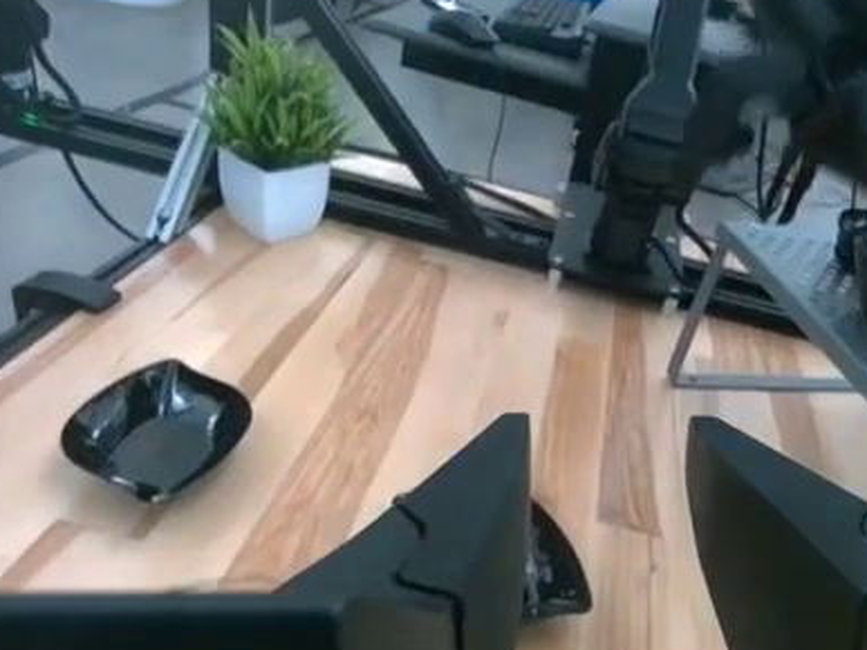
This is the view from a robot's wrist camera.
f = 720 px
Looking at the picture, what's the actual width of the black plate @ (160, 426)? Something like 7.8 centimeters.
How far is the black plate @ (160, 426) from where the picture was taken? It's 39.4 centimeters away.
